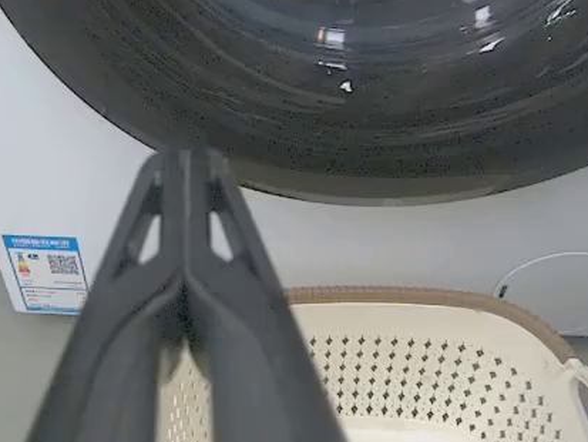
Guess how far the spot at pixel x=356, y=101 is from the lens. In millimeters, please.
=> 454 mm
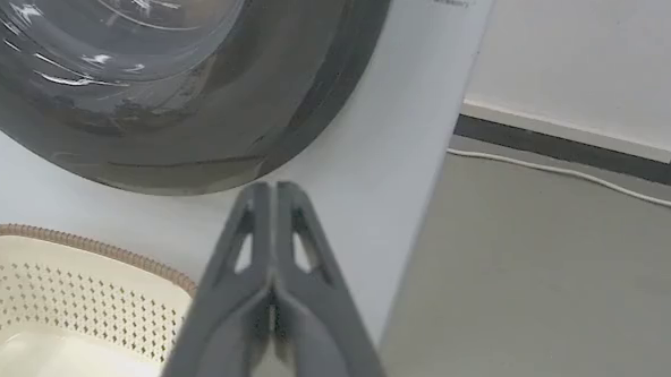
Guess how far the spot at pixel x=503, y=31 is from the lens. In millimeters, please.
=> 910 mm
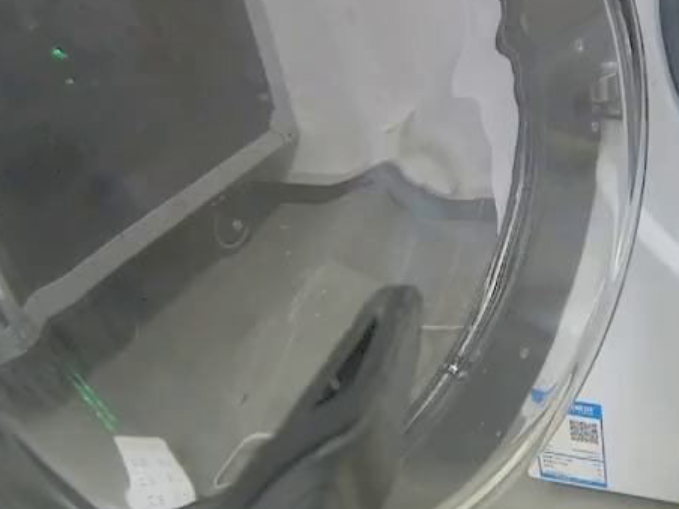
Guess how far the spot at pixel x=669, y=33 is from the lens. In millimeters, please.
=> 433 mm
